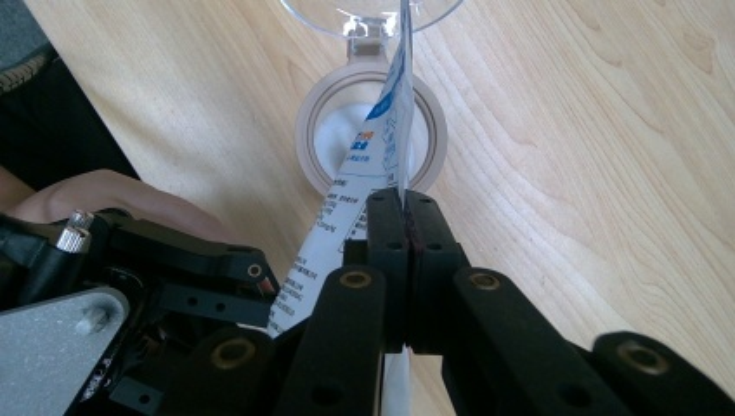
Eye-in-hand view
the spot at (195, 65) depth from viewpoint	27.8 centimeters
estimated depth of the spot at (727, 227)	30.4 centimeters
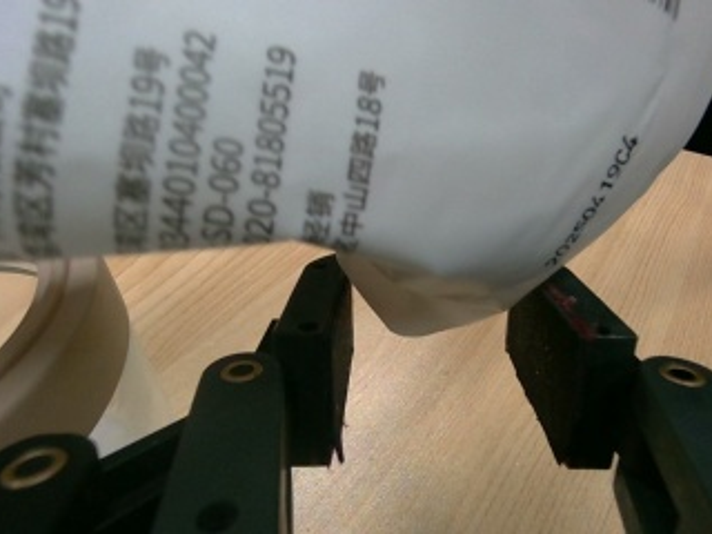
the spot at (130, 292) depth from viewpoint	21.8 centimeters
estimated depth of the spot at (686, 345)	18.5 centimeters
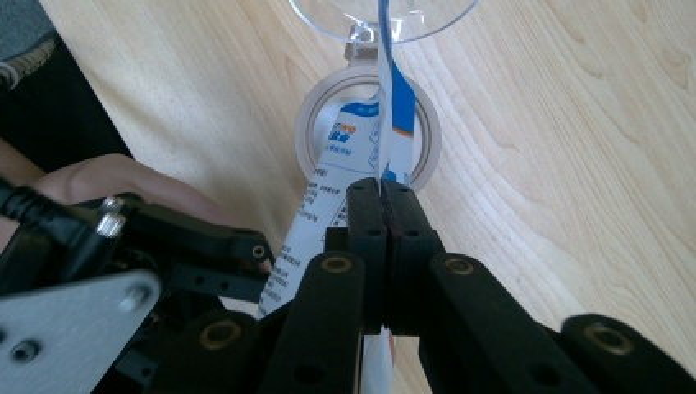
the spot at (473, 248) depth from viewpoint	29.0 centimeters
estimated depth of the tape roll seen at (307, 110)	18.7 centimeters
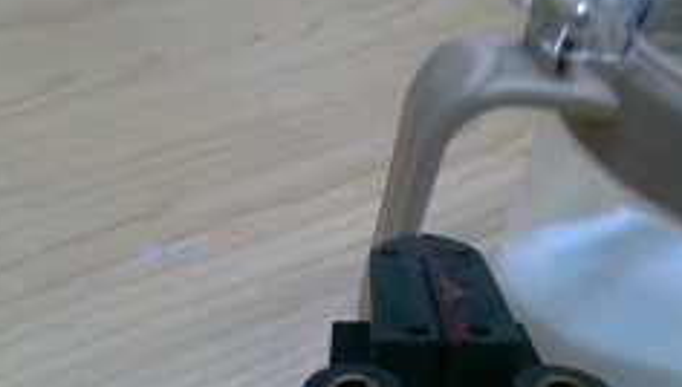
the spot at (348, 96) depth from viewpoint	26.5 centimeters
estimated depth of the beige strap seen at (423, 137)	10.6 centimeters
